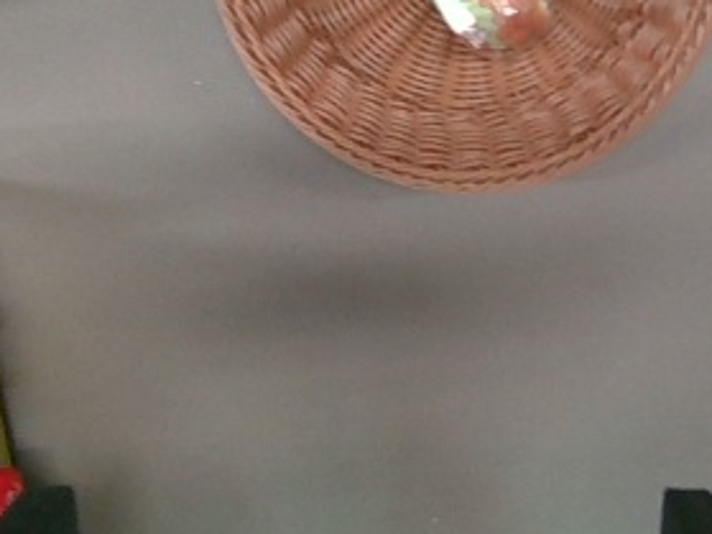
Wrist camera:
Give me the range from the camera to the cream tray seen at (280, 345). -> No cream tray in view, so I can't say.
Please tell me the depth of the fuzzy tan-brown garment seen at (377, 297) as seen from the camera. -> There isn't a fuzzy tan-brown garment in this view.
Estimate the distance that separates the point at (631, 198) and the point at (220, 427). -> Around 32.9 centimeters.
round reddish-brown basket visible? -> Yes.
